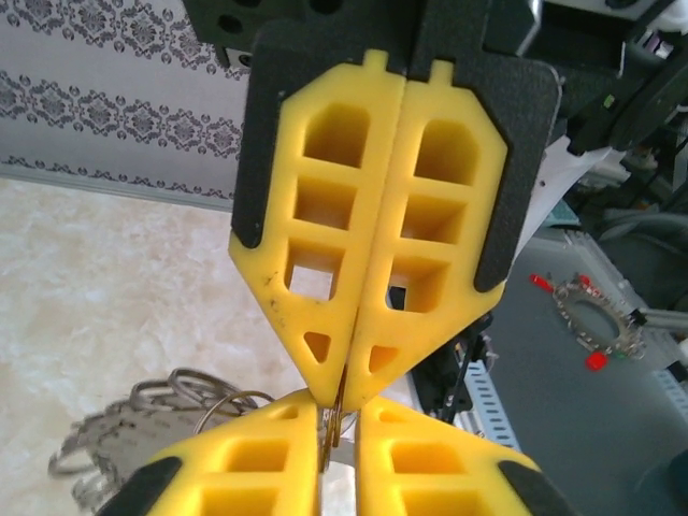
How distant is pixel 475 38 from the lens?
6.9cm

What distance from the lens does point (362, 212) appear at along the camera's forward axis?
0.245 feet

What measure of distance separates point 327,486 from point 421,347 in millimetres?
396

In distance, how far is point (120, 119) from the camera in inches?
24.81

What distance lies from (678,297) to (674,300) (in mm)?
14

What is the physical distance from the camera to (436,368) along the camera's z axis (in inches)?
21.51

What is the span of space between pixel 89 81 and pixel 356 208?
66.5cm

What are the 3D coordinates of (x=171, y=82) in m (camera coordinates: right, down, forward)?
(-0.237, -0.257, 0.602)

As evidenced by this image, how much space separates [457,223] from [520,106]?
0.022 m

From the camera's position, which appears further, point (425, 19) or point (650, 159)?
point (650, 159)

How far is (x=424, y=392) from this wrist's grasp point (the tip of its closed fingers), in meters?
0.462

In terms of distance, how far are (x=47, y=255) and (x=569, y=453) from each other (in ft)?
2.276

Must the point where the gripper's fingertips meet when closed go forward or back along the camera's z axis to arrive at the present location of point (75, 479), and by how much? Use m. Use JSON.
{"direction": "forward", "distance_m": 0.264}

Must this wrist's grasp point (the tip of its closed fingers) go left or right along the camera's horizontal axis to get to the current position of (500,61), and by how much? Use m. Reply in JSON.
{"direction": "right", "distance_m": 0.026}

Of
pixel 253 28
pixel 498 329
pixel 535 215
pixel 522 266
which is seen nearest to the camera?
pixel 253 28

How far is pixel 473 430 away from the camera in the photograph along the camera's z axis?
515 mm

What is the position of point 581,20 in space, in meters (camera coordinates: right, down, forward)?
(0.053, -0.052, 0.091)

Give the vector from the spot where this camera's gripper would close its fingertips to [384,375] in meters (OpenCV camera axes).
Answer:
(0.008, -0.012, -0.012)

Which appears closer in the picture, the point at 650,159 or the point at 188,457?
the point at 188,457

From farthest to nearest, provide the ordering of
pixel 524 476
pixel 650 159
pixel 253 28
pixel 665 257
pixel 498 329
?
pixel 650 159
pixel 665 257
pixel 498 329
pixel 253 28
pixel 524 476

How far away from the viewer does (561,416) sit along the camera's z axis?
57.2 centimetres

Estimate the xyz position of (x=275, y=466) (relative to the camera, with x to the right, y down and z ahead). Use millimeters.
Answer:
(-11, 35, 73)

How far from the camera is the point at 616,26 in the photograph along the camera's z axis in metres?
0.090

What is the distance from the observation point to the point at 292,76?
0.070 m

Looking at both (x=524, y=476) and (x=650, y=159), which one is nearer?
(x=524, y=476)

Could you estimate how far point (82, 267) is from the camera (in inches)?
20.07

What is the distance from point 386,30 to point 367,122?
1.6 centimetres
